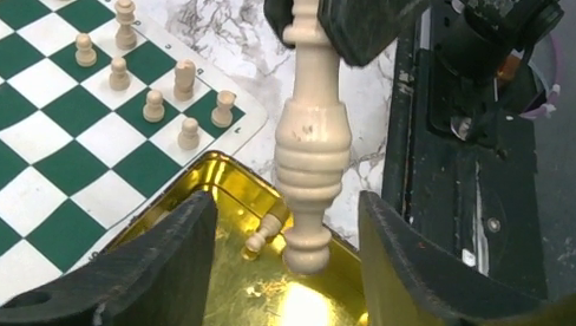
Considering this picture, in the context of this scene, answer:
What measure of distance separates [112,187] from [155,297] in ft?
0.996

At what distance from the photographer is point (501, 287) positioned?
0.079m

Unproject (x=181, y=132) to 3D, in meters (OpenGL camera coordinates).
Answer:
(-0.082, 0.024, -0.398)

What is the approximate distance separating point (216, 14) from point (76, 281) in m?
0.434

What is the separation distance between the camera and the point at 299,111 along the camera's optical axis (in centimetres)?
11.2

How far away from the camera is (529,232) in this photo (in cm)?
43.7

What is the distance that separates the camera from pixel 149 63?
1.436 ft

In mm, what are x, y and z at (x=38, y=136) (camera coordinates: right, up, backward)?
(-182, 20, -379)

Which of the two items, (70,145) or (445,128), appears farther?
(445,128)

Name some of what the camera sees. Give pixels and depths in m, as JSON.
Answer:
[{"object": "small cream pawn", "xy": [262, 234], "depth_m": 0.363}]

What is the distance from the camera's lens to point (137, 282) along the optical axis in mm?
84

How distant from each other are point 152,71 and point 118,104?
0.145 feet

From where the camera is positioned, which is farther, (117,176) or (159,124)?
(159,124)

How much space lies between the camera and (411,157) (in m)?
0.456

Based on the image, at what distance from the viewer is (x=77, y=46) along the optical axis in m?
0.406

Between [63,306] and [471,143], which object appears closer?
[63,306]

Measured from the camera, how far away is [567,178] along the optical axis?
1.579 ft

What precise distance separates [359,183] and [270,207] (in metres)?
0.099
